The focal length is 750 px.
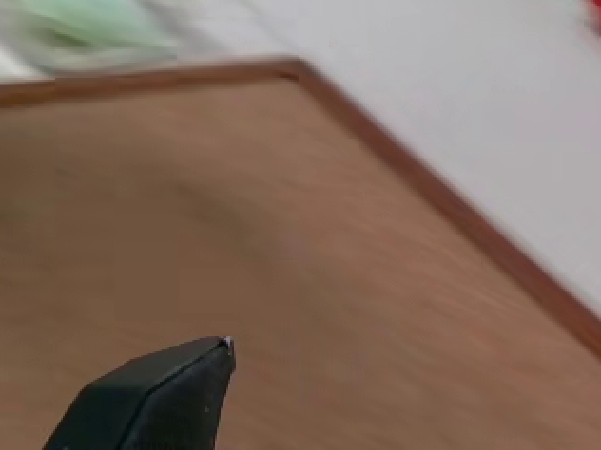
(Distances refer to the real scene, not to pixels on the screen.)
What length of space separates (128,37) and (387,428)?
0.284 meters

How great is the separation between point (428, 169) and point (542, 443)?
150mm

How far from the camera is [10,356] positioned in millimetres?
231

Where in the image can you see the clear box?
(61, 4)

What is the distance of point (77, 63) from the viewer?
398 millimetres

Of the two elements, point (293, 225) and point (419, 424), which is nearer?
point (419, 424)

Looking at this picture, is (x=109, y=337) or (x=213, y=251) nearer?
(x=109, y=337)

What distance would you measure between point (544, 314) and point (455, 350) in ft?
0.157

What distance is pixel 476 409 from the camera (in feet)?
0.780

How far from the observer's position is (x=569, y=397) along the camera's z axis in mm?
247

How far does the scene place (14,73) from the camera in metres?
0.380

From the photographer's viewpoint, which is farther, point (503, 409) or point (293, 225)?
point (293, 225)

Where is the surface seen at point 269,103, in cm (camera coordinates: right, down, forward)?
(-1.4, -6.0, 38.2)

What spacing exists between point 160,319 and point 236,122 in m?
0.137

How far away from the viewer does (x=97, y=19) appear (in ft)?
1.384

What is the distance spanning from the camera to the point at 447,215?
1.072 feet

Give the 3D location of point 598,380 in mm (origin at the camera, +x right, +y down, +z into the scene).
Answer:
(109, 57, 256)

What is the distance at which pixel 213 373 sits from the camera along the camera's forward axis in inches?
3.88
